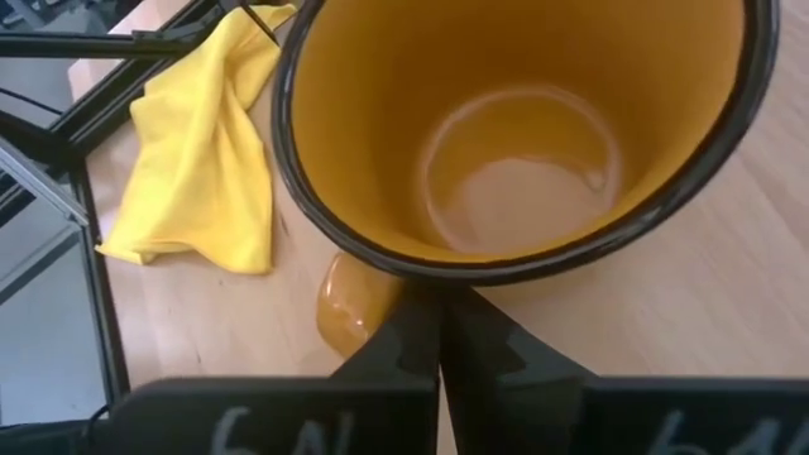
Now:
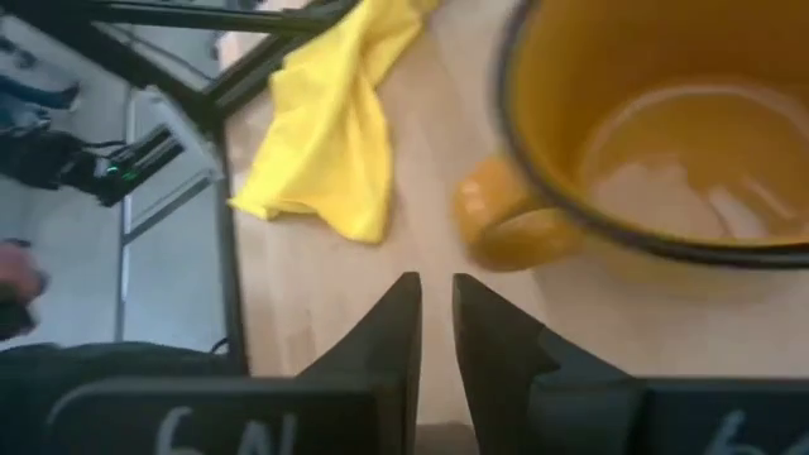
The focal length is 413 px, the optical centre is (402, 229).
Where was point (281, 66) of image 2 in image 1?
[143, 93]
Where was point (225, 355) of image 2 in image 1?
[107, 420]
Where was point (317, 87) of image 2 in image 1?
[183, 114]
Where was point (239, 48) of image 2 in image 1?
[92, 76]
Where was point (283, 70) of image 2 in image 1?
[145, 97]
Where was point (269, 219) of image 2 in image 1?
[146, 263]
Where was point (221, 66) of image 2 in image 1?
[73, 97]
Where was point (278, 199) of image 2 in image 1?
[150, 240]
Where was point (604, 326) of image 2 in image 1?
hidden
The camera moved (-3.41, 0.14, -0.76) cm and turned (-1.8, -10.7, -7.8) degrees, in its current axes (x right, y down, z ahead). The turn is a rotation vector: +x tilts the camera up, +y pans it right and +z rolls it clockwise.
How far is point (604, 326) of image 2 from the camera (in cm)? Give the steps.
Same point in image 1: hidden, so can't triangulate
Depth ≈ 29.7 cm
